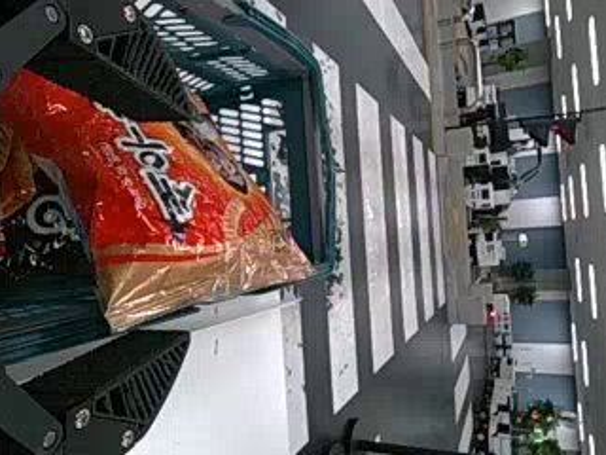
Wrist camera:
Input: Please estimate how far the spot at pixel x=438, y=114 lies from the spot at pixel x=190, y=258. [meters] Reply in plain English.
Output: The straight-line distance between the spot at pixel x=438, y=114 and the spot at pixel x=190, y=258 is 6.52 m.
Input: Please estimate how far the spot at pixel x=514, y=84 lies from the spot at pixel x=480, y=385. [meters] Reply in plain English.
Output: The straight-line distance between the spot at pixel x=514, y=84 and the spot at pixel x=480, y=385 is 9.50 m.
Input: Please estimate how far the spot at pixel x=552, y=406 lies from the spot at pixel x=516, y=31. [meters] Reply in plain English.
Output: The straight-line distance between the spot at pixel x=552, y=406 and the spot at pixel x=516, y=31 is 11.23 m.
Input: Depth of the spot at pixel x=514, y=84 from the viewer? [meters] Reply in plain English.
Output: Judging by eye, the spot at pixel x=514, y=84 is 12.82 m from the camera.
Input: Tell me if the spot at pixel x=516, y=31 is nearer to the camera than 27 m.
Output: Yep.
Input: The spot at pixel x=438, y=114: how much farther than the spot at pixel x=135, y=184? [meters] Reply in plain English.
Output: The depth offset of the spot at pixel x=438, y=114 relative to the spot at pixel x=135, y=184 is 5.92 m.
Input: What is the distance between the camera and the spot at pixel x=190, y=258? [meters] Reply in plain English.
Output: From the viewpoint of this photo, the spot at pixel x=190, y=258 is 0.19 m away.
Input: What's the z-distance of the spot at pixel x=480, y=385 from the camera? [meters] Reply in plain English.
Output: The range from the camera to the spot at pixel x=480, y=385 is 9.64 m.
